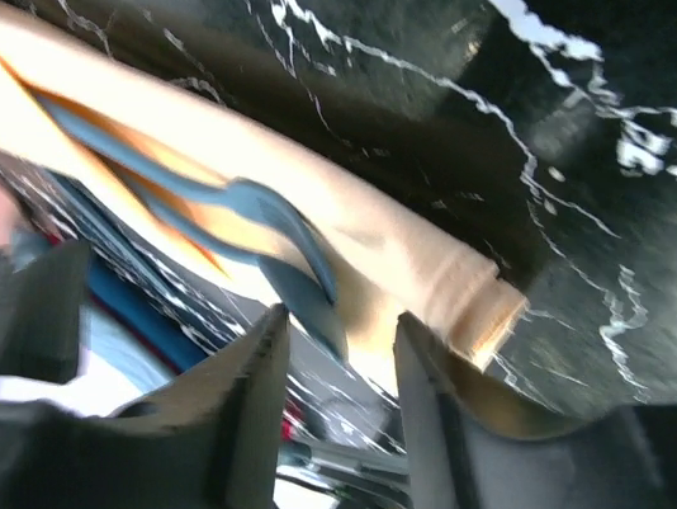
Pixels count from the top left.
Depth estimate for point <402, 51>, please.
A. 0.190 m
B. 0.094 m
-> B.
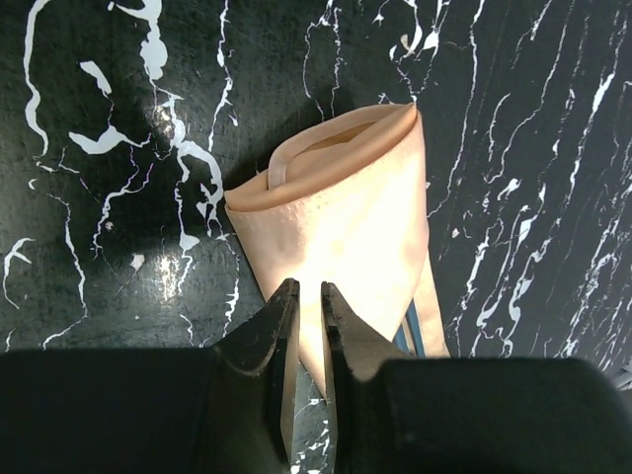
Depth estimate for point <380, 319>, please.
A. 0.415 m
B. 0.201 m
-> B.
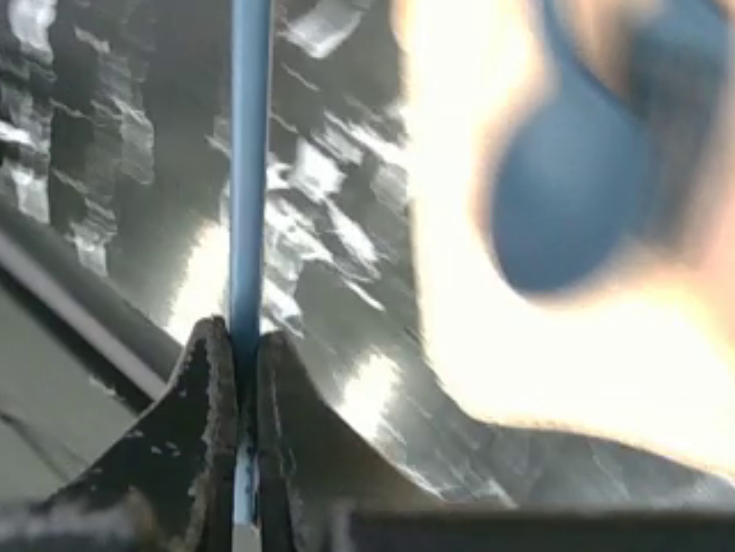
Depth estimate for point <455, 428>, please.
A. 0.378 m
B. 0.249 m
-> B.
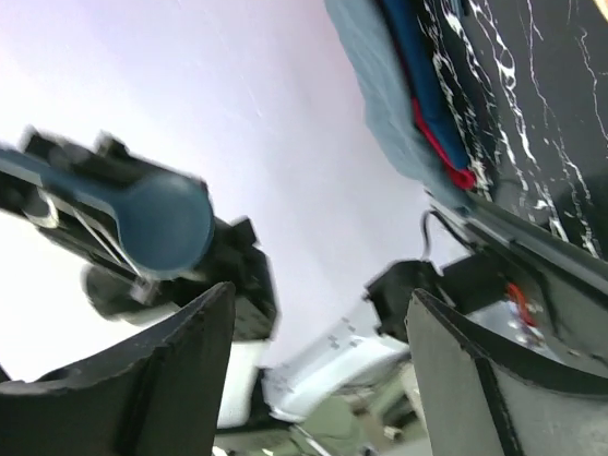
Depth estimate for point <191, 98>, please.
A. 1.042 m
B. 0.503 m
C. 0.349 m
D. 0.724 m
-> D.
